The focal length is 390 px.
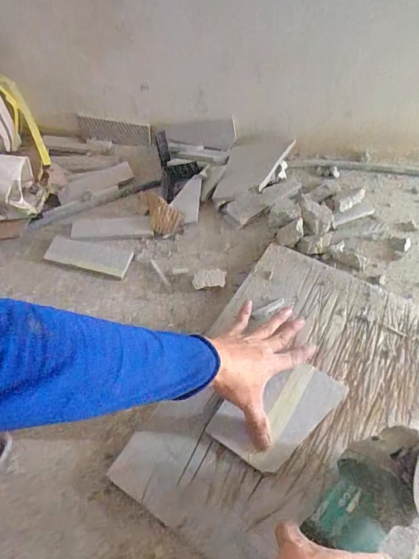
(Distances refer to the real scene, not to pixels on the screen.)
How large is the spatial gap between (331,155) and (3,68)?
2.236 ft

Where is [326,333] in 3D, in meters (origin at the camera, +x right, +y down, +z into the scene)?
(0.169, 0.077, 0.559)

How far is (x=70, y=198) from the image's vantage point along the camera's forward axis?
75.8cm

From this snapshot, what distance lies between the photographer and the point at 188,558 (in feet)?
1.421

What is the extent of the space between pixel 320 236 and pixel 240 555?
463mm

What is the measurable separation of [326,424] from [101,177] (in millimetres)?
598

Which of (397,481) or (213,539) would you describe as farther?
(213,539)

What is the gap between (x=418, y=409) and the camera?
1.622ft

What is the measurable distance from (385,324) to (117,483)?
419 mm

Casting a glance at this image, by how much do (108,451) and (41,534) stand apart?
0.112 meters

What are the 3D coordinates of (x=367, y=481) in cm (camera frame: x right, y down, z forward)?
(15.9, 20.4, 39.1)

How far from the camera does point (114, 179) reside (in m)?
0.763

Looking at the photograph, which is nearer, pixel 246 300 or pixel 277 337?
pixel 277 337

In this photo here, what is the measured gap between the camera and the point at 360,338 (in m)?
0.554

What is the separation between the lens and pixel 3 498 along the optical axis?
0.483 m

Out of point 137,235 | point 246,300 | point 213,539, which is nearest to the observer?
point 213,539

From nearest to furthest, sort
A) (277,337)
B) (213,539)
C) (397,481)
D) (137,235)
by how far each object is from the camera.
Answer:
1. (397,481)
2. (213,539)
3. (277,337)
4. (137,235)

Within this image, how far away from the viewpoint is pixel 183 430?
1.610 feet

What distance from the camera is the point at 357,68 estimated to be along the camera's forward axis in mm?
629

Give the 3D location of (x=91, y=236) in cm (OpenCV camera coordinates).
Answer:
(-21.3, -7.8, 70.1)

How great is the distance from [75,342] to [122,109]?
2.231ft

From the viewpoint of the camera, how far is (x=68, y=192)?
752mm

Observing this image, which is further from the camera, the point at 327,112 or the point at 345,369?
the point at 327,112
